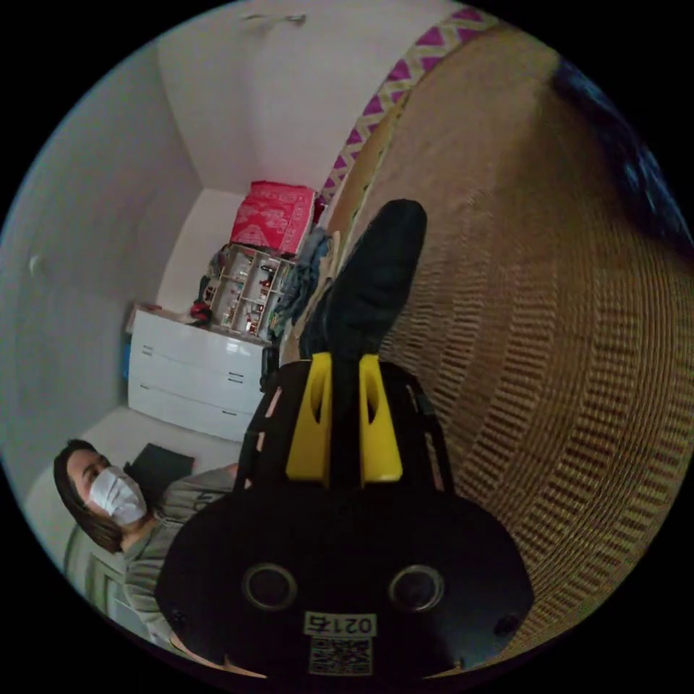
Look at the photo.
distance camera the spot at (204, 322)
2.90 meters.

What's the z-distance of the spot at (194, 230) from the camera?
2.83 meters.

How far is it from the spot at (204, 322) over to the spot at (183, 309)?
0.73 meters.

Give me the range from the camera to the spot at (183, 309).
3.02 meters.

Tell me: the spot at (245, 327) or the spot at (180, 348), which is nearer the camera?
The spot at (180, 348).

